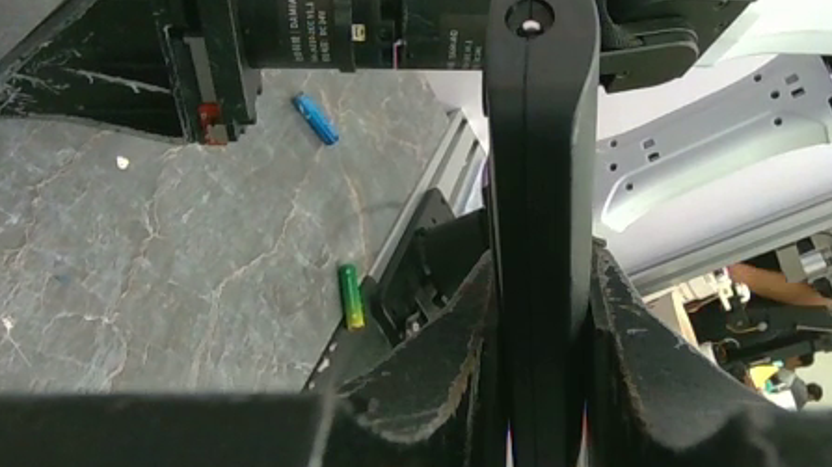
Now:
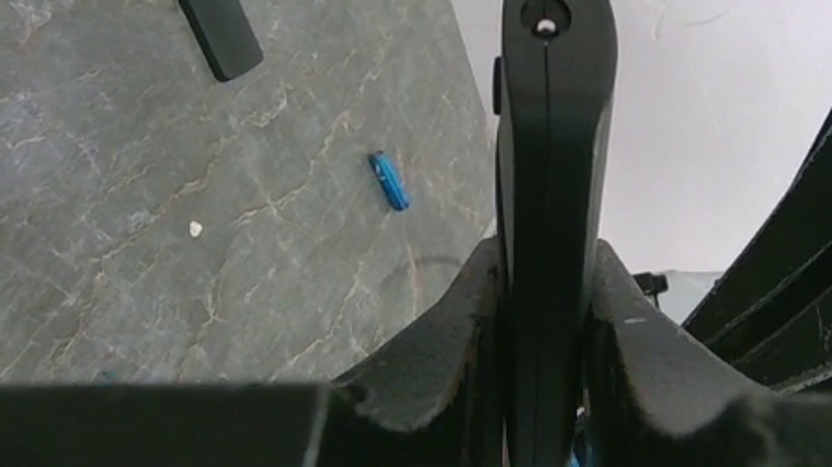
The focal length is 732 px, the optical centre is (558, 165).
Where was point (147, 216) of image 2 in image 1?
[73, 152]
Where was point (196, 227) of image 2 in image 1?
[123, 161]
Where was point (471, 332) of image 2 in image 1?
on the gripper
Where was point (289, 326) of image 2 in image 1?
[231, 243]
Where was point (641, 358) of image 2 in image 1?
on the gripper
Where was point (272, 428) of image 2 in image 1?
on the gripper
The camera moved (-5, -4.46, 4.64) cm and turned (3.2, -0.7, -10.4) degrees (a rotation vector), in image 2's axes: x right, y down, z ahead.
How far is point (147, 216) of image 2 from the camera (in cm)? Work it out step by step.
Match in image 1: (73, 152)
Lens distortion: small
Without the rotation = (73, 152) rotated by (-3.2, 0.7, 10.4) degrees = (94, 107)
Parallax in y = 107 - 216 = -109 px
Pixels from centre = 107 - 165 = -58 px
Depth = (focal length × move down - pixels from centre × move ahead) / parallax = (732 × (-4.46) - (-58) × 4.64) / (-109) = (-3264.72 - (-269.12)) / (-109) = -2995.6 / (-109) = 27.5 cm
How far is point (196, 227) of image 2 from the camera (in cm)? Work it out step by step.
Match in image 1: (123, 161)
Lens distortion: small
Without the rotation = (123, 161) rotated by (-3.2, 0.7, 10.4) degrees = (140, 125)
Parallax in y = 125 - 227 = -102 px
Pixels from centre = 125 - 165 = -40 px
Depth = (focal length × move down - pixels from centre × move ahead) / parallax = (732 × (-4.46) - (-40) × 4.64) / (-102) = (-3264.72 - (-185.6)) / (-102) = -3079.12 / (-102) = 30.2 cm
